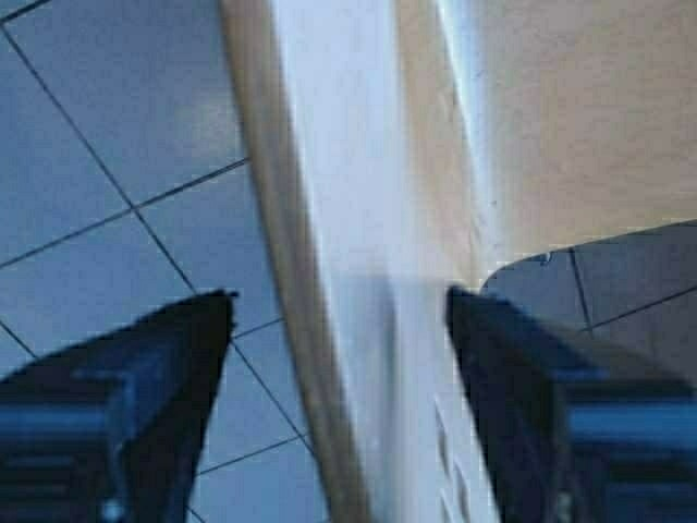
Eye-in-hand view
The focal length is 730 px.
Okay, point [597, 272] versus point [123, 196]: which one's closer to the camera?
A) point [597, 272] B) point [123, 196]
B
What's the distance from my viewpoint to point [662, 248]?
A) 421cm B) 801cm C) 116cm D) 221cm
C
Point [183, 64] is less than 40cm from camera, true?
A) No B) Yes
A
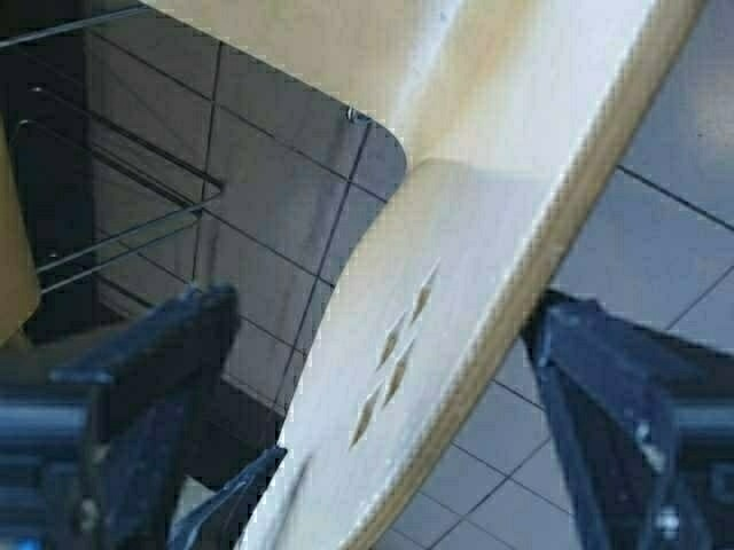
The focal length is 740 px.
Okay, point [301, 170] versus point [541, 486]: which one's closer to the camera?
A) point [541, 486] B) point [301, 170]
B
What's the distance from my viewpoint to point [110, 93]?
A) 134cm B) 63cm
A
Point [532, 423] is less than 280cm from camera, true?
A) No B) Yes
B
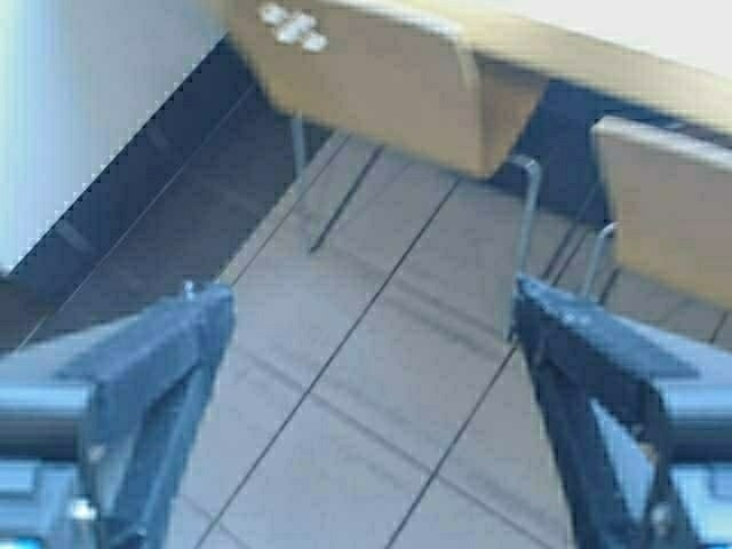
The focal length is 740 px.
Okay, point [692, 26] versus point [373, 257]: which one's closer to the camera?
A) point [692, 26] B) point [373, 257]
A
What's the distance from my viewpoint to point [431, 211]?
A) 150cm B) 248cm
A
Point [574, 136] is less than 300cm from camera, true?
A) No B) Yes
B
